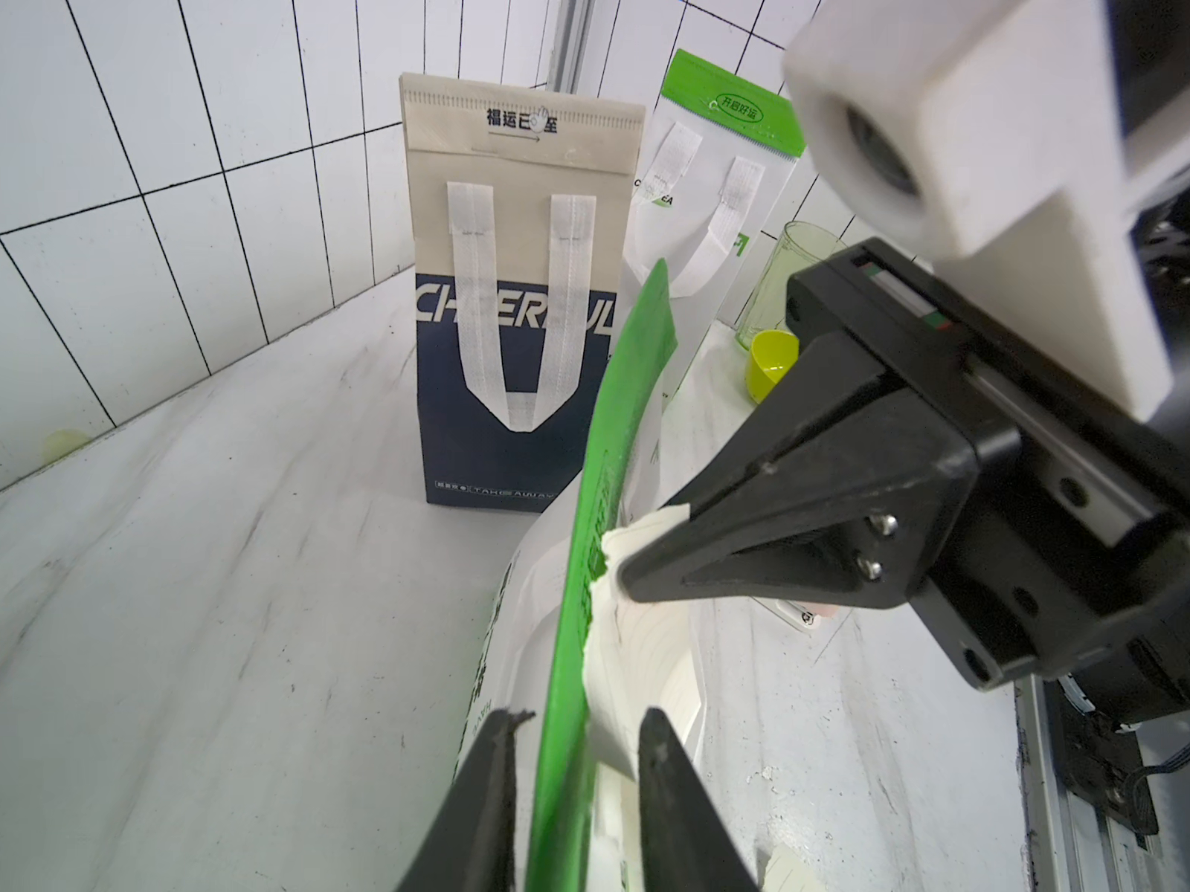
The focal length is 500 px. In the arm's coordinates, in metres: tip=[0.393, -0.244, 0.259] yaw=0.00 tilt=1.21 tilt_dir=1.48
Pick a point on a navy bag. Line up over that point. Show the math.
Navy bag: pixel (516, 380)
Where the gripper would land: (567, 731)
Offset right in the image ≈ -0.006 m
Offset up in the image ≈ 0.217 m
Image right, in the arm's axes = (cos(yaw), sin(yaw)) = (cos(0.00), sin(0.00)) = (1.000, 0.000)
Image up, in the arm's axes = (-sin(yaw), cos(yaw)) = (0.000, 1.000)
Move = offset right · image right + offset up · image up = -0.006 · (1.000, 0.000) + 0.217 · (0.000, 1.000) = (-0.006, 0.217) m
Target = tip + move = (0.393, -0.244) + (-0.006, 0.217) = (0.387, -0.027) m
Length of the move = √((-0.006)² + 0.217²) = 0.217 m
Lined up before the move (within 0.02 m)? 0.217 ≥ 0.02, so no
